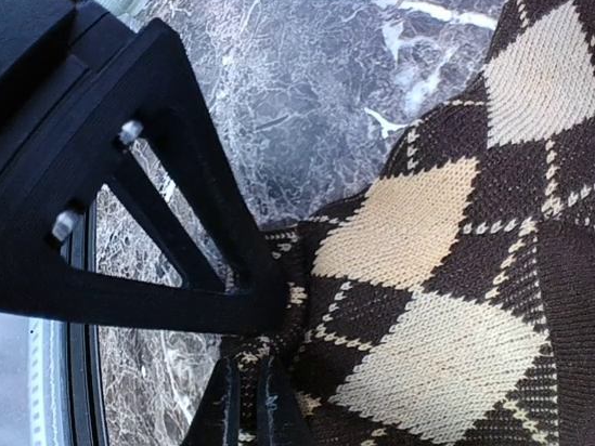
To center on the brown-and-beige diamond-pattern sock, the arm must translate right.
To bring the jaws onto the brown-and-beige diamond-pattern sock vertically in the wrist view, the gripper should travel 32 mm up.
